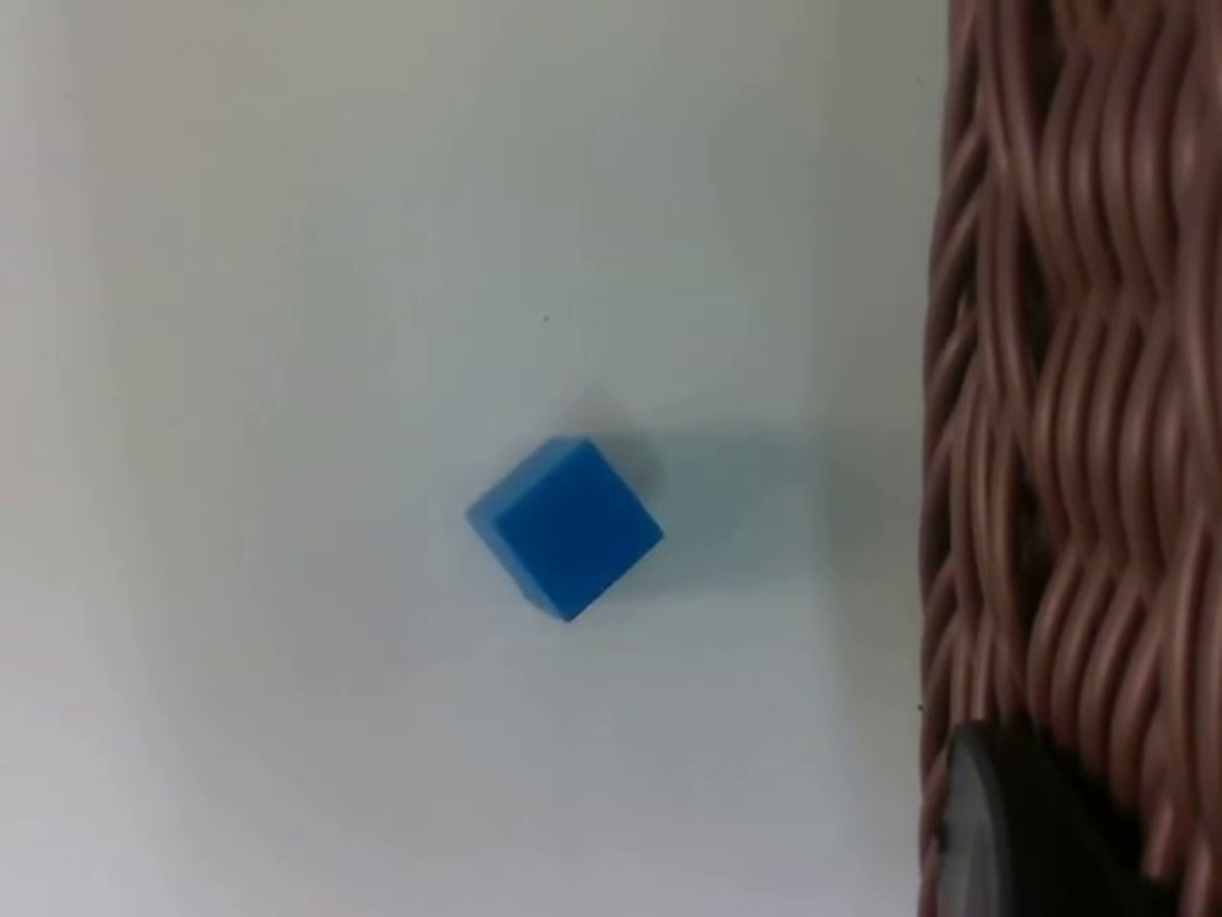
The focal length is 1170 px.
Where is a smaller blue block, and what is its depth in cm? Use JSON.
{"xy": [568, 526], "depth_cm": 26.4}
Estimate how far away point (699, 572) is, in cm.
29.9
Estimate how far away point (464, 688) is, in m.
0.280
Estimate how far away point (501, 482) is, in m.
0.282
